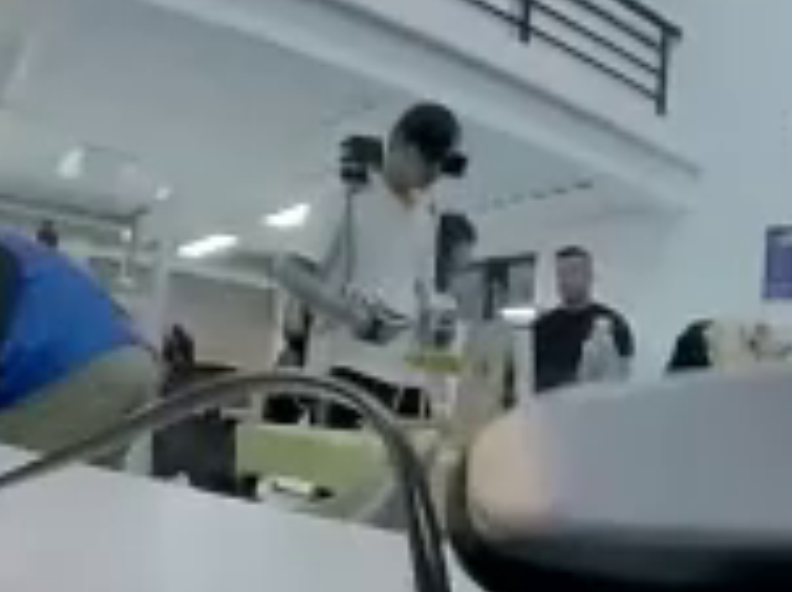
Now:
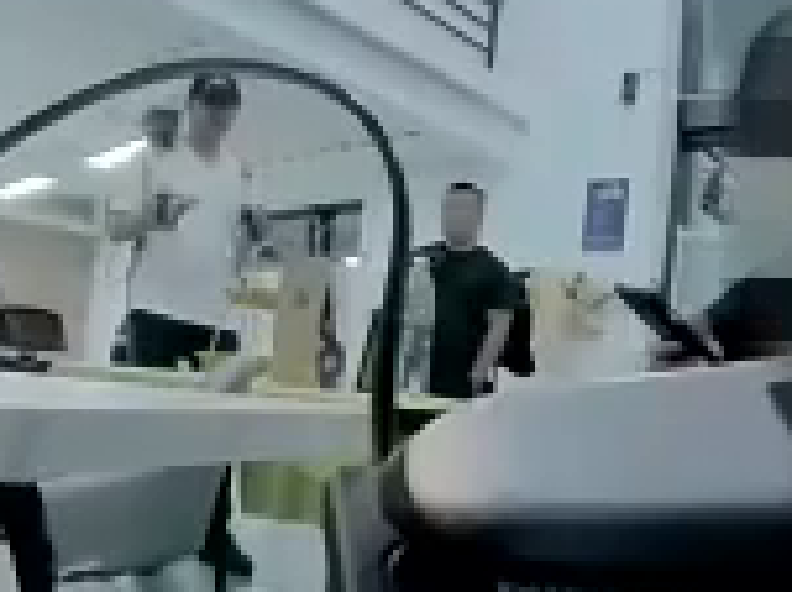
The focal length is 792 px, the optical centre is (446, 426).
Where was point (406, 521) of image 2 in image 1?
moved
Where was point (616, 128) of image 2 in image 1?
out of view
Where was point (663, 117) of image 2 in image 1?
out of view
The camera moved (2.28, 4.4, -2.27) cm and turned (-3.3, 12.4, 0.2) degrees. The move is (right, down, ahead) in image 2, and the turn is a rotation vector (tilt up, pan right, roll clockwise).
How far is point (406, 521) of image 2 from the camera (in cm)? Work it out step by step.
Same point in image 1: it moved, so can't triangulate
Estimated depth: about 11.9 cm
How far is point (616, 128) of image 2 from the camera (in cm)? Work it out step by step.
Same point in image 1: out of view, so can't triangulate
Estimated depth: about 461.1 cm
